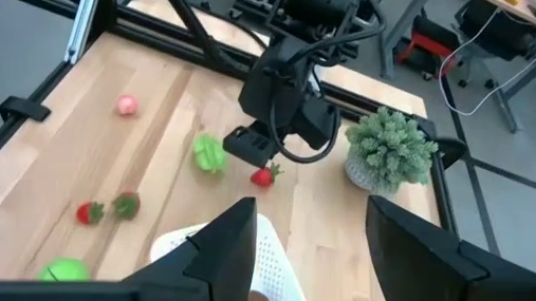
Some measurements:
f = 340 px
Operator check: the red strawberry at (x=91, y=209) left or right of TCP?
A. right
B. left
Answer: B. left
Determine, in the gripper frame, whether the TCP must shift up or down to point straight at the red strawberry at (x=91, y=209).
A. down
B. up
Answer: A. down
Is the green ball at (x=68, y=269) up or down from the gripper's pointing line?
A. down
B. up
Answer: A. down
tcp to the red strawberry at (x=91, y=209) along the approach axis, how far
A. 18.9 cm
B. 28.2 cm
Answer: B. 28.2 cm
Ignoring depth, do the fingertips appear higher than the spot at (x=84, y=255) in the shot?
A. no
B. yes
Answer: B. yes
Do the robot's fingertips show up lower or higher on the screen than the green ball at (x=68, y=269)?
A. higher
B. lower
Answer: A. higher
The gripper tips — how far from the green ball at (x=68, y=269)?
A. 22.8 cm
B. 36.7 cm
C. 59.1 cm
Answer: B. 36.7 cm
